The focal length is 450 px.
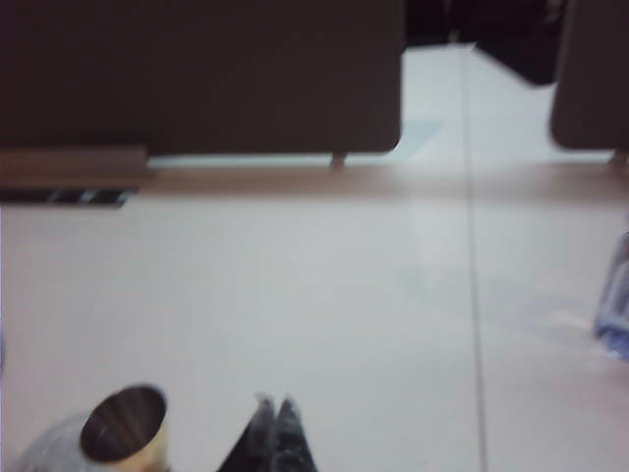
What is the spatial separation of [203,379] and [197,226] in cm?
26.9

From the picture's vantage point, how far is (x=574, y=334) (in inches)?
15.54

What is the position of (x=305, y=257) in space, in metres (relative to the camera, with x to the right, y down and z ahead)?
(-0.018, 0.027, 0.535)

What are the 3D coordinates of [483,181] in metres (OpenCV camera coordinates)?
(0.230, -0.075, 0.632)

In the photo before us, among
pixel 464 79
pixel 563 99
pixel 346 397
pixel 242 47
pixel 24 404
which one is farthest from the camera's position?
pixel 464 79

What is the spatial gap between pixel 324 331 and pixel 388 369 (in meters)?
0.074

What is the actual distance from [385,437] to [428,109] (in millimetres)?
700

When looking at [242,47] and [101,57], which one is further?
[101,57]

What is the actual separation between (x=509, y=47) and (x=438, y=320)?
3.289 feet

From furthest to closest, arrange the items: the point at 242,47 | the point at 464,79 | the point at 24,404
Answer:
the point at 464,79 > the point at 242,47 > the point at 24,404

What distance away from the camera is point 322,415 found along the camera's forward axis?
358 mm

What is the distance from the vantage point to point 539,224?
1.749 feet

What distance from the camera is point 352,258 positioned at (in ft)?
1.713

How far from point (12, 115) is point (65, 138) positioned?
0.102 metres

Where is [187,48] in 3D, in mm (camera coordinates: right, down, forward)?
(-193, -270, 652)

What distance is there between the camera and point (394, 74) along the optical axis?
0.615 meters

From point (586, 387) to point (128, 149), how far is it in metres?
0.714

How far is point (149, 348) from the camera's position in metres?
0.441

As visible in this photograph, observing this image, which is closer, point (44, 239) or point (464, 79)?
point (44, 239)

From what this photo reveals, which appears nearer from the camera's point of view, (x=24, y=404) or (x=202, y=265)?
(x=24, y=404)

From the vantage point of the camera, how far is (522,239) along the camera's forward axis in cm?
51.4

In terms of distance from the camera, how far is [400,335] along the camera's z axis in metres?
0.417

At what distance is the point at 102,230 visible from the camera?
2.115 feet
